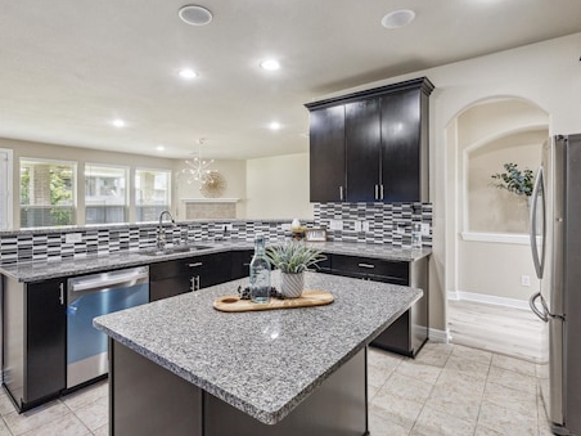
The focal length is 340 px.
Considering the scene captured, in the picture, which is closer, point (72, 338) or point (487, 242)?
point (72, 338)

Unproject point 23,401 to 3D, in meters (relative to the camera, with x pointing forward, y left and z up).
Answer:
(2.15, 1.71, -1.17)

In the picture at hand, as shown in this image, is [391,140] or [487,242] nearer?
[391,140]

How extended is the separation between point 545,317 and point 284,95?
10.3 ft

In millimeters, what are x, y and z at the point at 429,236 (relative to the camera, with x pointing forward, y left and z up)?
(3341, -1316, -156)

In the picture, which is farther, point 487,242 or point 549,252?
point 487,242

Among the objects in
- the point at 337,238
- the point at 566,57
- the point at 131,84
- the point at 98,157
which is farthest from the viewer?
the point at 98,157

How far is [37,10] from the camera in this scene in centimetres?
202

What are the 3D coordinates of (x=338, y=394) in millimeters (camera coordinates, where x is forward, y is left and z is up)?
(1675, -220, -821)

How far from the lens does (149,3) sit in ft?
6.51

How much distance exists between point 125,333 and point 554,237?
2.29 m

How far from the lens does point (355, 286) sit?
6.37 feet

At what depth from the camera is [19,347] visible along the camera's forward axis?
2.18 m

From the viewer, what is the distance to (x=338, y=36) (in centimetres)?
251

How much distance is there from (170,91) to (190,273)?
81.7 inches

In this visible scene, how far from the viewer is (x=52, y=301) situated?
2195 millimetres

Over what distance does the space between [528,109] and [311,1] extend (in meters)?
3.35

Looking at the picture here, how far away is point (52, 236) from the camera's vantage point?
266 cm

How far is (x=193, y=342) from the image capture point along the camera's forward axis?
1159mm

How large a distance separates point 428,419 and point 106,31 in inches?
133

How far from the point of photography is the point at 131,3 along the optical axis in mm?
1978

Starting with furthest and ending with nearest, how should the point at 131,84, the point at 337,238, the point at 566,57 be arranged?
the point at 337,238, the point at 131,84, the point at 566,57

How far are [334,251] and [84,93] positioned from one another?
3.30m
